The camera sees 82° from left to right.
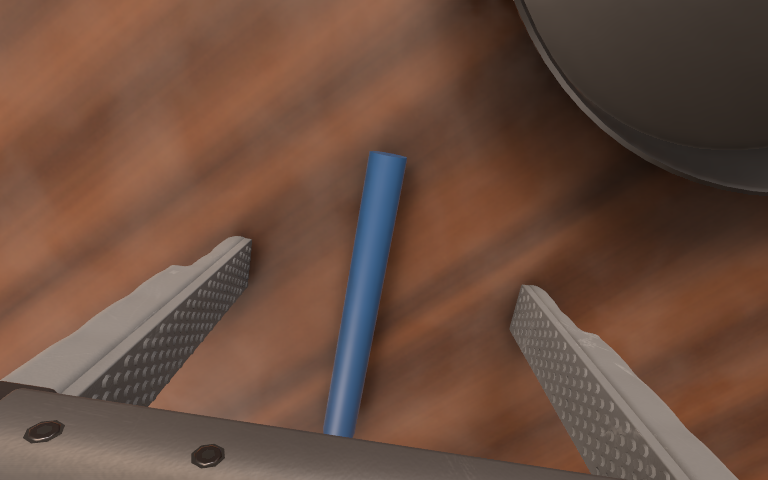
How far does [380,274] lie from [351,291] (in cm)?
1.5

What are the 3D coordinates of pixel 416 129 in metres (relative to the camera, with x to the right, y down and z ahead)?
(0.014, -0.047, 0.188)

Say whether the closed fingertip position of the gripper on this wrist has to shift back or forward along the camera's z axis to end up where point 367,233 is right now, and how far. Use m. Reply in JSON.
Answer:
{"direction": "back", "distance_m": 0.022}

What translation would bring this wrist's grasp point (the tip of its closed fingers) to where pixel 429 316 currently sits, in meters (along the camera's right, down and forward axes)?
(0.022, 0.015, 0.004)

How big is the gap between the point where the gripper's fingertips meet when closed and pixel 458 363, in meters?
0.06

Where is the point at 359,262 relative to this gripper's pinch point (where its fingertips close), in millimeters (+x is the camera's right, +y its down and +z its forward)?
(-11, -12, -18)

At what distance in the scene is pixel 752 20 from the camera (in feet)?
0.56

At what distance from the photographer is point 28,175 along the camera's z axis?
0.639 feet

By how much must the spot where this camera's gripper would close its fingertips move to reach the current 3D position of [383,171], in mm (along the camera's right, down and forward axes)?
(0, -49, -30)

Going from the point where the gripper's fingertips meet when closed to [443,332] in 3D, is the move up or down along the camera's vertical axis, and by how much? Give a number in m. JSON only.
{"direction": "down", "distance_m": 0.024}

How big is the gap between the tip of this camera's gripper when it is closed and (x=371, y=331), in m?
0.02

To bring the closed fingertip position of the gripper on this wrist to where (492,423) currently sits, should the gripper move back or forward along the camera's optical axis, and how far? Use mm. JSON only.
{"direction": "forward", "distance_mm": 20}

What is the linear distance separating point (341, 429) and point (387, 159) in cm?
12.9

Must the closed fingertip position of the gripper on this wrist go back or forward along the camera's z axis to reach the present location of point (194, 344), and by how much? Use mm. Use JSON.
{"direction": "back", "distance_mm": 58}

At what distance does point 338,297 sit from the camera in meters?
0.21

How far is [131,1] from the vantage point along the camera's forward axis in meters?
0.18

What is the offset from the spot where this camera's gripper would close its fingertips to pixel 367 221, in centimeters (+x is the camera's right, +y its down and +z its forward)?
(-0.7, -2.9, -2.3)

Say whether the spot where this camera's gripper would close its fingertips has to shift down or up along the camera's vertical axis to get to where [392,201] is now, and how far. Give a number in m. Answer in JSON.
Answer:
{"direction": "up", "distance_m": 0.037}

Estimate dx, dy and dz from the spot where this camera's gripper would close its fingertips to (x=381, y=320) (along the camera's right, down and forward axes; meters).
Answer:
(-0.001, 0.018, 0.005)
